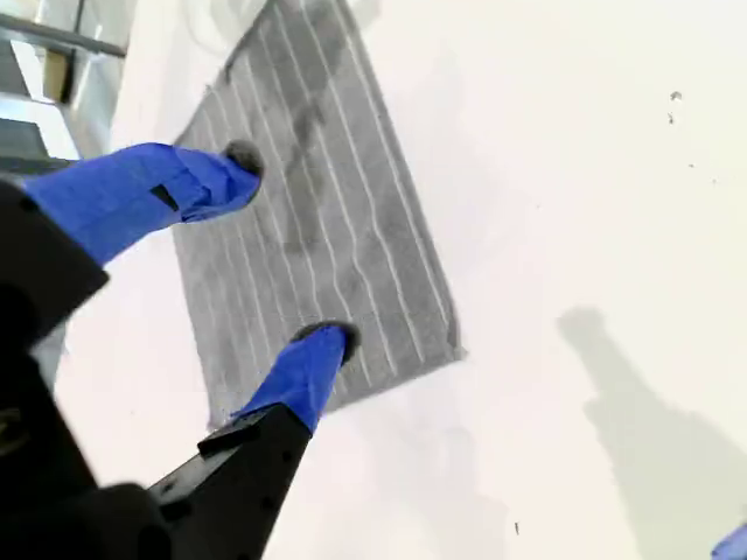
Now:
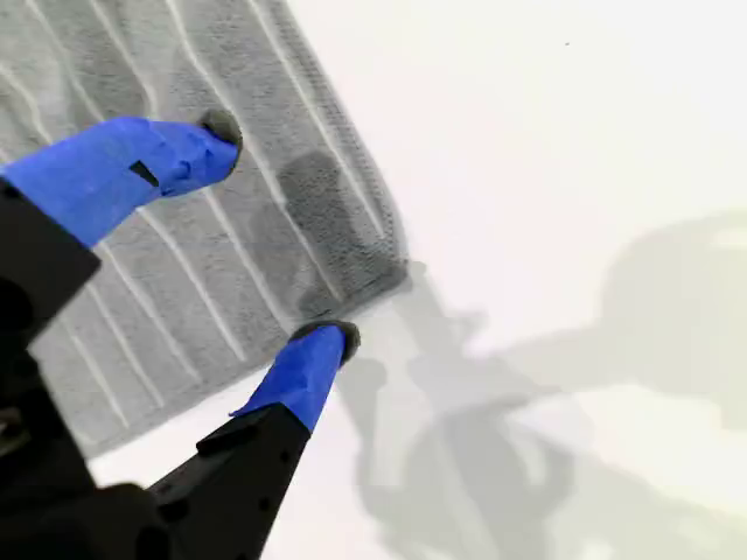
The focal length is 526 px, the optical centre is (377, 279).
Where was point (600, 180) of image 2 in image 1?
[570, 283]
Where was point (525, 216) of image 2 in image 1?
[530, 300]
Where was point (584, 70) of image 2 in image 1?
[565, 221]
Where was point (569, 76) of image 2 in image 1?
[557, 223]
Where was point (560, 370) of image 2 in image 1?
[544, 401]
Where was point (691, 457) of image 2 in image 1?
[618, 472]
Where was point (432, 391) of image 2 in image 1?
[470, 408]
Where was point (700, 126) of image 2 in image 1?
[623, 258]
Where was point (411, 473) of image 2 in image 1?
[452, 465]
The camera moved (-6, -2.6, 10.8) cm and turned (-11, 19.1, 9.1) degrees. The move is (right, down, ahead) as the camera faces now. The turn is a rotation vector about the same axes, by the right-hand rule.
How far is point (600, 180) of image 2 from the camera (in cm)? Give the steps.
In image 1: (570, 283)
Lens distortion: small
Without the rotation = (570, 283) rotated by (11, -19.1, -9.1) degrees = (379, 167)
Disparity in x = 379 - 600 = -221 px
Pixels from centre = 379 - 377 = 2 px
Depth = (focal length · move right - pixels from centre · move ahead) / disparity = (526 · (-6) - 2 · 10.8) / (-221) = (-3156 - 21.6) / (-221) = -3177.6 / (-221) = 14.4 cm
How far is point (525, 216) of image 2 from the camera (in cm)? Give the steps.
In image 1: (530, 300)
Lens distortion: small
Without the rotation = (530, 300) rotated by (11, -19.1, -9.1) degrees = (345, 189)
Disparity in x = 345 - 525 = -180 px
Pixels from centre = 345 - 377 = -32 px
Depth = (focal length · move right - pixels from centre · move ahead) / disparity = (526 · (-6) - (-32) · 10.8) / (-180) = (-3156 - (-345.6)) / (-180) = -2810.4 / (-180) = 15.6 cm
